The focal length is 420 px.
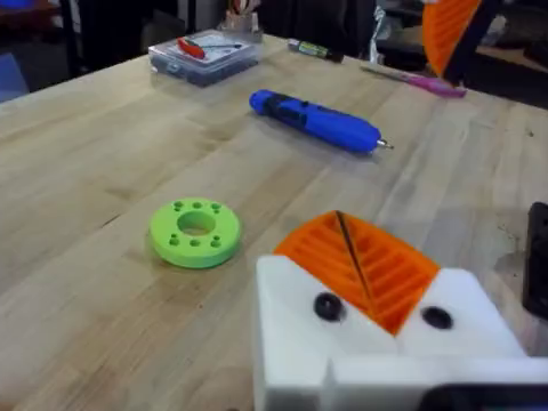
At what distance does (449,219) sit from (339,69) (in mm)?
489

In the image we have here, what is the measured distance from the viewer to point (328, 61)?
3.008ft

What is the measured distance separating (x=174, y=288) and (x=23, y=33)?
361.9cm

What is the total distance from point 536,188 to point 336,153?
0.27 meters

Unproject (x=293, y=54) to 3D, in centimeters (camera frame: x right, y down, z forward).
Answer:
(4.3, -33.4, 93.0)

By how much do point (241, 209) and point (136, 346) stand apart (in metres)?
0.20

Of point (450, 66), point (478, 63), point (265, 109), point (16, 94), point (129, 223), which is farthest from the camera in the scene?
point (478, 63)

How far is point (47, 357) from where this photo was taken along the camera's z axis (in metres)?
0.29

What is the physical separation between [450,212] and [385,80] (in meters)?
0.44

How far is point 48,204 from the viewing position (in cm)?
42.0

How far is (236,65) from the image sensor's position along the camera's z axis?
0.78m

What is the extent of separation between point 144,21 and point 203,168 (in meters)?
2.39

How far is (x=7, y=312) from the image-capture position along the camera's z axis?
312 mm

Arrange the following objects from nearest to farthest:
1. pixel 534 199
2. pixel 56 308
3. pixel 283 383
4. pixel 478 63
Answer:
pixel 283 383, pixel 56 308, pixel 534 199, pixel 478 63

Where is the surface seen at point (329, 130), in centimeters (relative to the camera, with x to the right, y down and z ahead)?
(7.6, -10.5, 59.3)

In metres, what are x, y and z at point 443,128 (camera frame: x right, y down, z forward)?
(0.276, -0.126, 0.712)

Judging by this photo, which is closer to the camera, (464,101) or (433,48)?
(433,48)

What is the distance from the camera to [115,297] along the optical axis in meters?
0.34

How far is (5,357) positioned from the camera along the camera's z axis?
283 mm

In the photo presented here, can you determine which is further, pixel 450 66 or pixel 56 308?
pixel 56 308

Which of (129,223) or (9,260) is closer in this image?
(9,260)

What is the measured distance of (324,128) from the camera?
595 millimetres

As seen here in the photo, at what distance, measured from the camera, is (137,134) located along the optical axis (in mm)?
563
